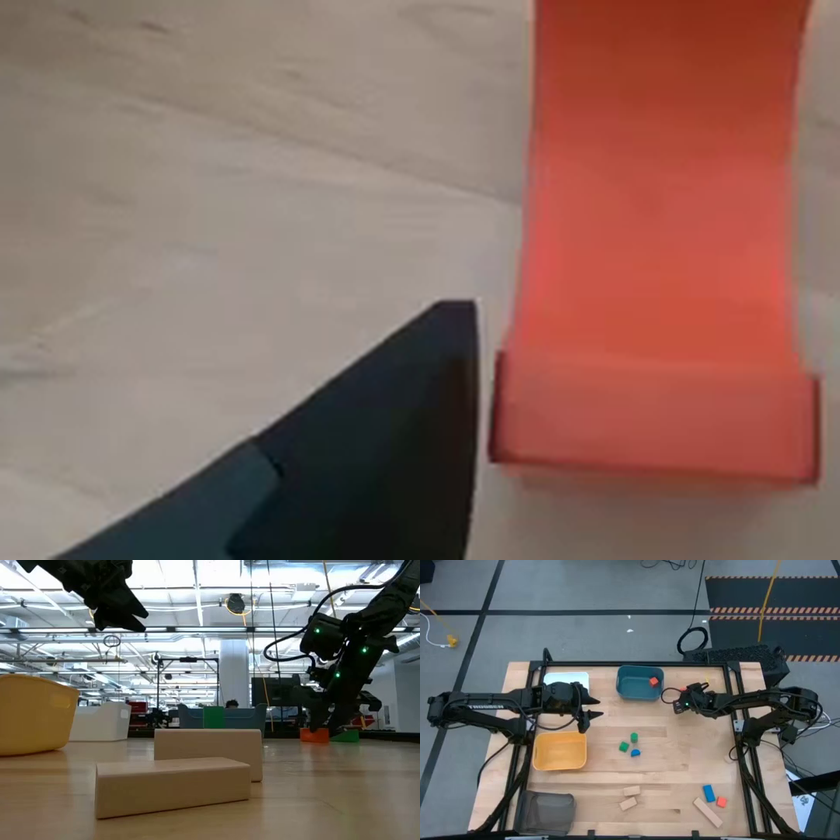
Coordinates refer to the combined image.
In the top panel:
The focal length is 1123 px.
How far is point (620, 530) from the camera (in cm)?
12.2
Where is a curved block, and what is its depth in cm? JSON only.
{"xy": [661, 181], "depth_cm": 12.3}
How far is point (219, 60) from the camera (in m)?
0.143
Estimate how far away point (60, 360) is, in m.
0.130
